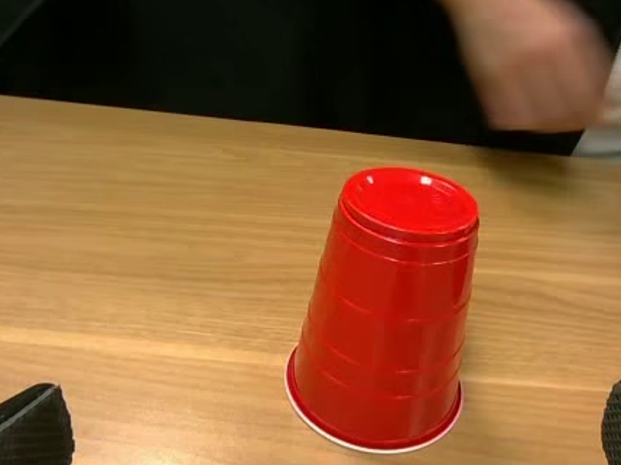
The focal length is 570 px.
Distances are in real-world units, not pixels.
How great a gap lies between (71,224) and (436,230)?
0.949ft

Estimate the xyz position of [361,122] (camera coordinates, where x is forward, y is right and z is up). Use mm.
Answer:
(676, 62, 133)

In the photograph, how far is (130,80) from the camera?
0.69 m

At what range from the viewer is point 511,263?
1.367 feet

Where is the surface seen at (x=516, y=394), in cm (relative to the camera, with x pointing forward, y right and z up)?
(30.6, 11.3, -8.9)

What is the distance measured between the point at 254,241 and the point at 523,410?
0.21m

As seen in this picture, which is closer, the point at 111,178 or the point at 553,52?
the point at 553,52

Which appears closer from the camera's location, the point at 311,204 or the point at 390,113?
the point at 311,204

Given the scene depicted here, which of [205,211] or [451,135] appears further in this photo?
[451,135]

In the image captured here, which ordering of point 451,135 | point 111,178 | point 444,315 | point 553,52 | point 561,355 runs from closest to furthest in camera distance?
point 444,315 → point 561,355 → point 553,52 → point 111,178 → point 451,135

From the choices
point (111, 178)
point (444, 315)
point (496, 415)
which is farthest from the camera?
point (111, 178)

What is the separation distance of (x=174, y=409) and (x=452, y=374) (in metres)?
0.14

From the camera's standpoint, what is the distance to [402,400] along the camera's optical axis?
256mm

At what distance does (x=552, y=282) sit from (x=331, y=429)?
217mm

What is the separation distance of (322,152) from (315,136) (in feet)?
0.12

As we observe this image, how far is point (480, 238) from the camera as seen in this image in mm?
443

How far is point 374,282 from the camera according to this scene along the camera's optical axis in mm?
230

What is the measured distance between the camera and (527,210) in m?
0.49

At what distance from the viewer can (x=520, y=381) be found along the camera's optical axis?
1.028 feet

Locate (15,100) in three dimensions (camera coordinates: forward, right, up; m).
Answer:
(0.596, -0.309, 0.139)

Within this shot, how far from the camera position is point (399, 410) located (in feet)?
0.85

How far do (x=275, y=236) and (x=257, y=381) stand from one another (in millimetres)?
142

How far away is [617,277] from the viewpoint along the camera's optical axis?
0.41 meters
